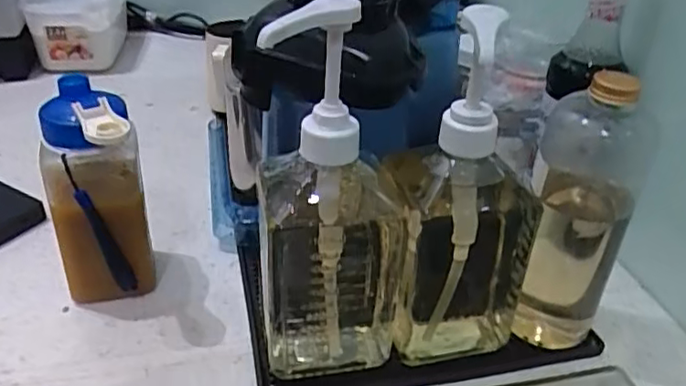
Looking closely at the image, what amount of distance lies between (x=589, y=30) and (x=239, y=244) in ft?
1.327

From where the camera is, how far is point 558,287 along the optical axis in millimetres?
546

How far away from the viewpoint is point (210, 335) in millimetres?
536

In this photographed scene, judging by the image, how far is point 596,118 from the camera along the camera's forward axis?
453 mm

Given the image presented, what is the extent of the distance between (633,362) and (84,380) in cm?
46.1

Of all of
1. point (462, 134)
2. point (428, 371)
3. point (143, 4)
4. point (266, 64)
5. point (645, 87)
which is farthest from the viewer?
point (143, 4)

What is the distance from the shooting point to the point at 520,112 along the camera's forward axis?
27.12 inches

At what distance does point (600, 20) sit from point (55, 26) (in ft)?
2.769

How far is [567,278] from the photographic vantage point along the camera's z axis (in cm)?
54.5

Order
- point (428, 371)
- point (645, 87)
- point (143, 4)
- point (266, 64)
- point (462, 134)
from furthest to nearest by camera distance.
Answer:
point (143, 4) > point (645, 87) > point (266, 64) > point (428, 371) > point (462, 134)

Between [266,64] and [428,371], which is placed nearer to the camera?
[428,371]

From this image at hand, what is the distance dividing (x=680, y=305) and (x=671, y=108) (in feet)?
0.889

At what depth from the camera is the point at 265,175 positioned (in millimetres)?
465

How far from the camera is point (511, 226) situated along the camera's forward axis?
18.65 inches

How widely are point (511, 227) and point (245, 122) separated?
404 mm

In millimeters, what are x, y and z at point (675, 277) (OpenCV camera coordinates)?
(413, 105, 770)

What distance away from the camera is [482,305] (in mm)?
522

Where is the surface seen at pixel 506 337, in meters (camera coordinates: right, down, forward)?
(0.138, 0.122, 0.524)

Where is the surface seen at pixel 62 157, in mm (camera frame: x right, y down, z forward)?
(-219, -27, 484)

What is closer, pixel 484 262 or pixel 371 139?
pixel 484 262

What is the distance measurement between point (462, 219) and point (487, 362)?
139mm

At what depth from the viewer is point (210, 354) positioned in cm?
51.8

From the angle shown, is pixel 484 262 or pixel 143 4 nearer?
pixel 484 262
